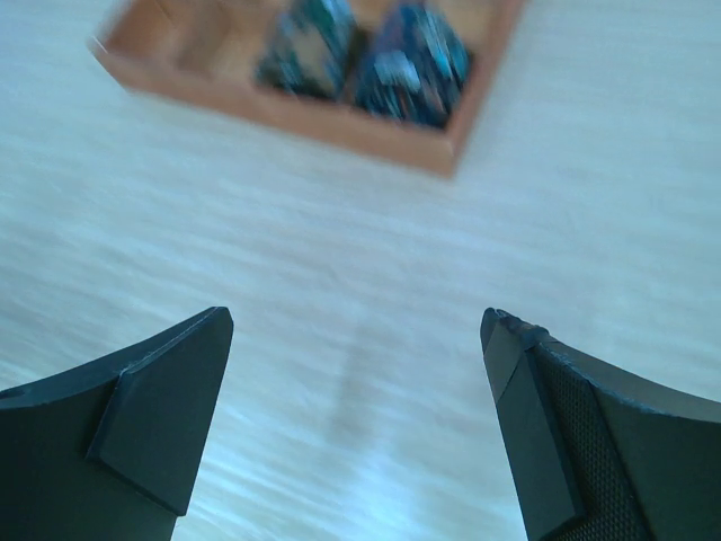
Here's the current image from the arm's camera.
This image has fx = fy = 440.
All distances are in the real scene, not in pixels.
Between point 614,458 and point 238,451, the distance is 29.4 centimeters.
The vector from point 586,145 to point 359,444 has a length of 29.0 centimeters.
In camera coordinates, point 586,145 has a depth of 35.2 centimeters.
